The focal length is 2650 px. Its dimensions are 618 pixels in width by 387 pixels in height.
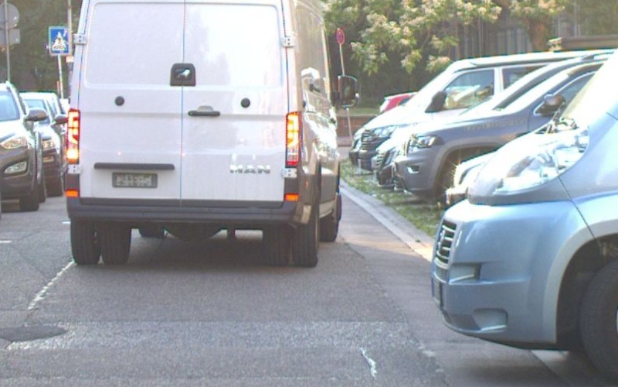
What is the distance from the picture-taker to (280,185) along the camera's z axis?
68.9ft

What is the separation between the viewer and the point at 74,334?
15947 mm

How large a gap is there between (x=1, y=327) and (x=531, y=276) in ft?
14.9

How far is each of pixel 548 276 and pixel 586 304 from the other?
378 millimetres

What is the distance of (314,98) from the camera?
21.0 metres

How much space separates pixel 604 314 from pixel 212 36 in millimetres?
8509

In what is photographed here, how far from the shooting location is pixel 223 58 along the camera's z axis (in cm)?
2101

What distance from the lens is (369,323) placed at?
16634 millimetres

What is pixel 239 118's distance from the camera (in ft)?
68.9

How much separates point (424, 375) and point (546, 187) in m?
1.23

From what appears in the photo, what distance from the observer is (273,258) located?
2219 cm

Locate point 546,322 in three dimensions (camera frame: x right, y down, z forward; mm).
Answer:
(1174, 632, 13147)

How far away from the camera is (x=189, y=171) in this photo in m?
20.9

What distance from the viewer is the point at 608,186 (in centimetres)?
1308

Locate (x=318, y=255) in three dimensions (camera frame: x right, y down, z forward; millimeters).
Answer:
(78, 515, 22086)

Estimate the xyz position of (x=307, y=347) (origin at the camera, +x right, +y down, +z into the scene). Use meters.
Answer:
(-0.01, 0.86, 14.96)

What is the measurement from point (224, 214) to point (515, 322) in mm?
7921

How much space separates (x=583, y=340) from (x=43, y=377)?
8.94 ft
